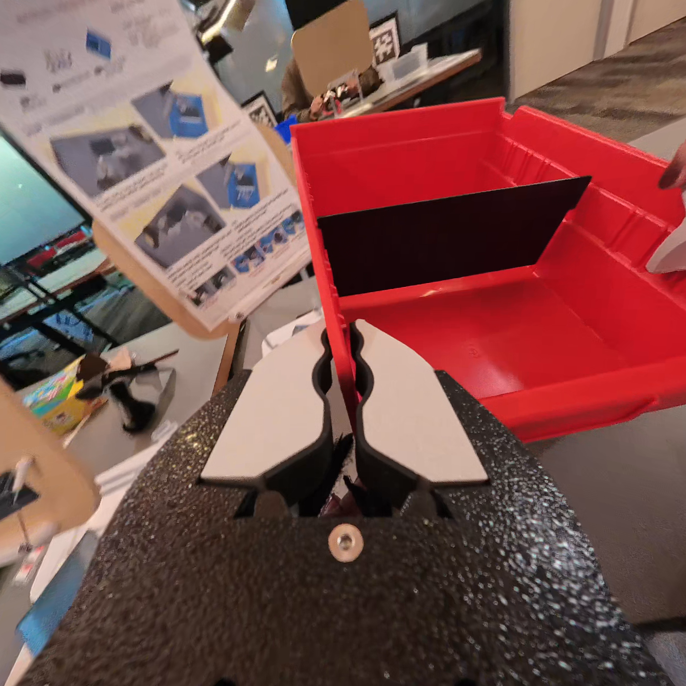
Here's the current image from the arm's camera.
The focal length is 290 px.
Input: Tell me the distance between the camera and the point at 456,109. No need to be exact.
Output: about 27 cm
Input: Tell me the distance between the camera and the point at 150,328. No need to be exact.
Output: about 279 cm
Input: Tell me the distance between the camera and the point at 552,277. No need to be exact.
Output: about 24 cm
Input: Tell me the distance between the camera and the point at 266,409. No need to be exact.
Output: about 8 cm
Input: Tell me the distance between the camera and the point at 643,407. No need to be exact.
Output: about 13 cm
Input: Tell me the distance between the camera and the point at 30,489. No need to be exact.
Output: about 28 cm
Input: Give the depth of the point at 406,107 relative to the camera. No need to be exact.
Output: about 150 cm
